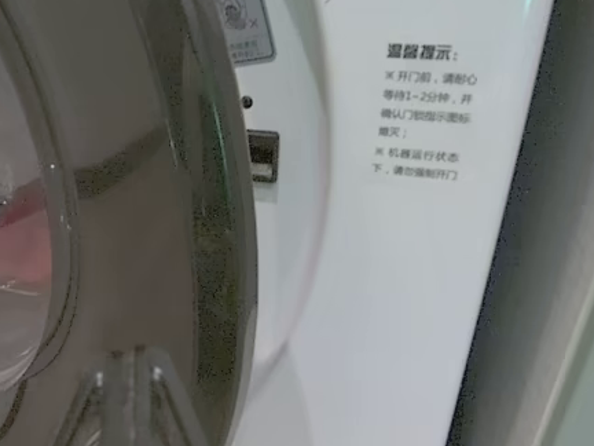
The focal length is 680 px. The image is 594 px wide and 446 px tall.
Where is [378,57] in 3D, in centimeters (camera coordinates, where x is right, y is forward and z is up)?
(2.7, 24.9, 5.6)

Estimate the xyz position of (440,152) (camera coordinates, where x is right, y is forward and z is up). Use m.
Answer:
(0.049, 0.262, 0.024)

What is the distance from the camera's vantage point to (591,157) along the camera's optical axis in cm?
27.8

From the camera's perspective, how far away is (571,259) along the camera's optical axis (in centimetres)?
29.6

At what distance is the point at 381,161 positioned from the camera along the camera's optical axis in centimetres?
26.7

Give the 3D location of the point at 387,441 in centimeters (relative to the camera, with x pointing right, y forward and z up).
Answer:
(4.1, 33.4, -10.4)

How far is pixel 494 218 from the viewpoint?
271mm

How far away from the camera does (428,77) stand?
0.250m

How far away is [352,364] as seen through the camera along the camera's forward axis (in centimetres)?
31.6

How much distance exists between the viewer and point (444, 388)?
0.312 m

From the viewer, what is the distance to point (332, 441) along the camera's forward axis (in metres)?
0.342

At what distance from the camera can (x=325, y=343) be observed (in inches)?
12.36
